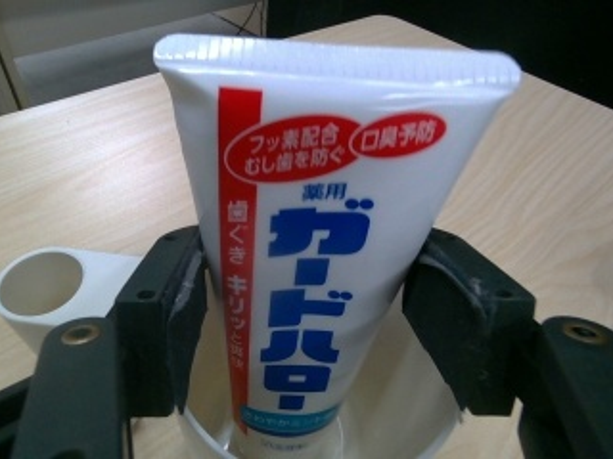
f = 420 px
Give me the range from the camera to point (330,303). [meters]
about 0.084 meters

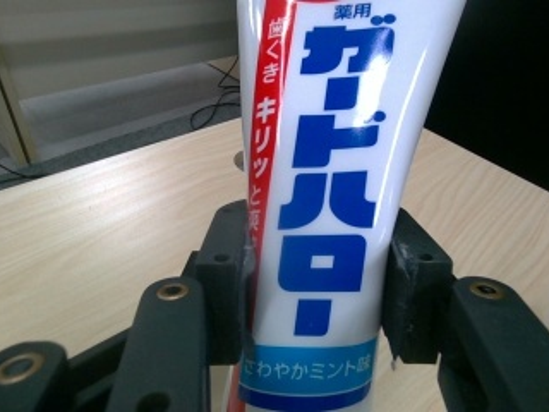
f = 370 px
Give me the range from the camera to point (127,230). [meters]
about 0.297 meters

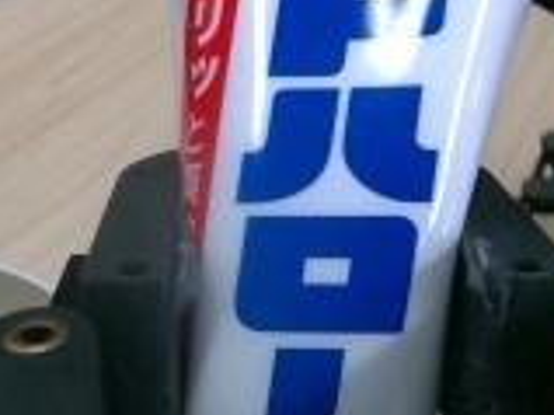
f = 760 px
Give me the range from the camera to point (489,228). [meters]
about 0.087 meters

